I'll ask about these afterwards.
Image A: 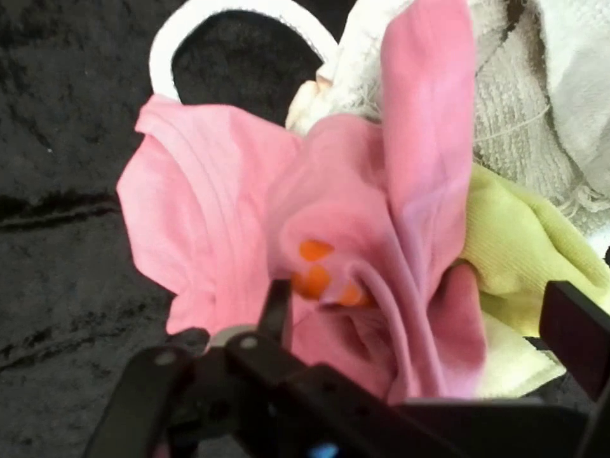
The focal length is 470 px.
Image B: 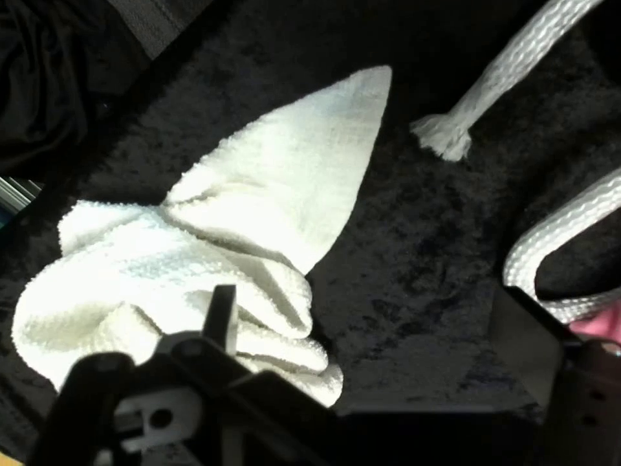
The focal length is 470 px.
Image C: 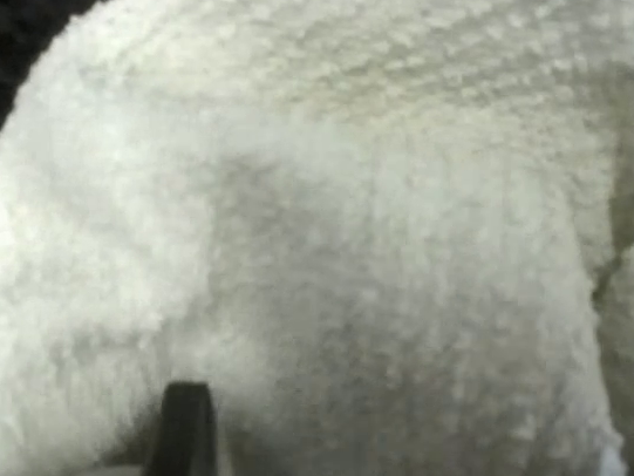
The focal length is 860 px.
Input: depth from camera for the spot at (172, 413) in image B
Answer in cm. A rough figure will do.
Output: 11
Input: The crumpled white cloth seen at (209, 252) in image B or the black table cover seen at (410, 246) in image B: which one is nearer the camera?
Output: crumpled white cloth
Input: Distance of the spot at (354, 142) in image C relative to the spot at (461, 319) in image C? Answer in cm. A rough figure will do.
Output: 3
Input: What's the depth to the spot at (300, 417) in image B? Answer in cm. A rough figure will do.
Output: 8
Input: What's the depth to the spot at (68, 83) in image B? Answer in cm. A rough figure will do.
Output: 107
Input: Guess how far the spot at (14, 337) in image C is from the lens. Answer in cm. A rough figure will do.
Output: 14
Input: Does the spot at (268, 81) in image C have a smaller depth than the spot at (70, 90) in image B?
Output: yes
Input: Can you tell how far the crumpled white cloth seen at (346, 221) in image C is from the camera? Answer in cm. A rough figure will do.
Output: 13
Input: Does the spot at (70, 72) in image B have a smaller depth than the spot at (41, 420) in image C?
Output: no
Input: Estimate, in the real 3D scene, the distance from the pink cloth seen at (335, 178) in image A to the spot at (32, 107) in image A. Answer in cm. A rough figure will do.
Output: 23
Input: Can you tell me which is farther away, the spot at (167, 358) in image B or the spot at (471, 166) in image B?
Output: spot at (471, 166) in image B
